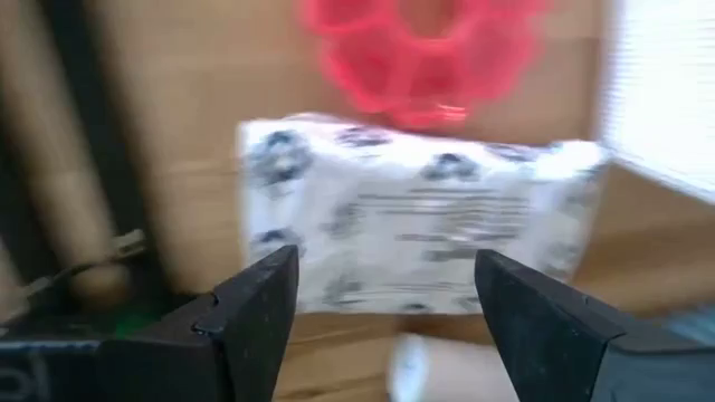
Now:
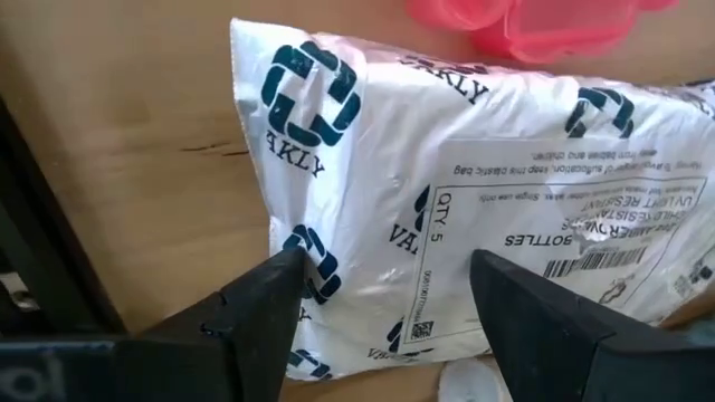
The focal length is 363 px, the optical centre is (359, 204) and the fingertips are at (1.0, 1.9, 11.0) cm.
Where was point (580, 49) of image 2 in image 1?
[446, 120]
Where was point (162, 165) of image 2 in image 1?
[209, 183]
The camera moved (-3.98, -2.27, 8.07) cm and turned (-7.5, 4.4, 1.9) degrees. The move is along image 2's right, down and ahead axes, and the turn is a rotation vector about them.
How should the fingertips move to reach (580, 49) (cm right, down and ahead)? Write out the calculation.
Same point in image 1: (446, 120)
Lens distortion: small
With the camera's turn undone = (446, 120) rotated by (7.5, -4.4, -1.9) degrees = (416, 67)
Shift in x = 416 - 580 = -164 px
Pixels from centre = 416 - 359 = 57 px
Depth = (focal length * move right - pixels from centre * move ahead) / shift = (363 * (-3.98) - 57 * 8.07) / (-164) = (-1444.74 - 459.99) / (-164) = -1904.73 / (-164) = 11.6 cm
Right of the camera = (x - centre x) * depth / focal length = (580 - 359) * 11.6 / 363 = 7.1 cm
Down from the camera = (y - centre y) * depth / focal length = (49 - 204) * 11.6 / 363 = -5.0 cm
From the fingertips = (right, down, depth) - fingertips = (7.1, -5.0, 11.6) - (1.0, 1.9, 11.0) = (6.1, -6.9, 0.6) cm
If I closed now, would that point be between the fingertips? no
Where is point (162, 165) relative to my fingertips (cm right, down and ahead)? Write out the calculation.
Same point in image 1: (209, 183)
Lens distortion: small
With the camera's turn undone = (209, 183) rotated by (7.5, -4.4, -1.9) degrees = (171, 139)
Shift in y = 139 - 165 = -26 px
Pixels from centre = 139 - 204 = -65 px
Depth = (focal length * move down - pixels from centre * move ahead) / shift = (363 * (-2.27) - (-65) * 8.07) / (-26) = (-824.01 - (-524.55)) / (-26) = -299.46 / (-26) = 11.5 cm
Right of the camera = (x - centre x) * depth / focal length = (162 - 359) * 11.5 / 363 = -6.2 cm
Down from the camera = (y - centre y) * depth / focal length = (165 - 204) * 11.5 / 363 = -1.2 cm
From the fingertips = (right, down, depth) - fingertips = (-6.2, -1.2, 11.5) - (1.0, 1.9, 11.0) = (-7.2, -3.1, 0.5) cm
If I closed now, would that point be between the fingertips? no
